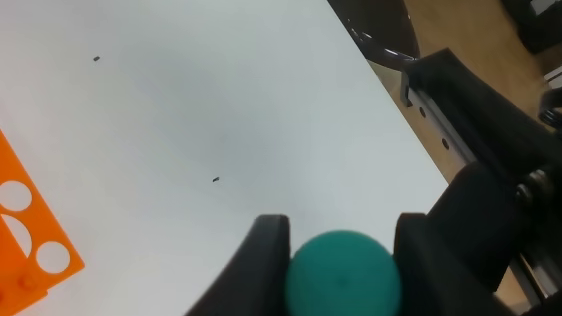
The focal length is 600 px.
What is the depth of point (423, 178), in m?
0.52
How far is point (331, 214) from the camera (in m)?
0.42
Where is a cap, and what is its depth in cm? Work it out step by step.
Location: (343, 289)
Edges: (285, 288), (400, 288)
Size in the image = 400 - 285 = 115 px
Real size ≈ 2.0 cm
Distance from the camera = focal length · real size / size in the image = 600 · 2.0 / 115 = 10.4 cm
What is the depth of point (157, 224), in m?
0.32
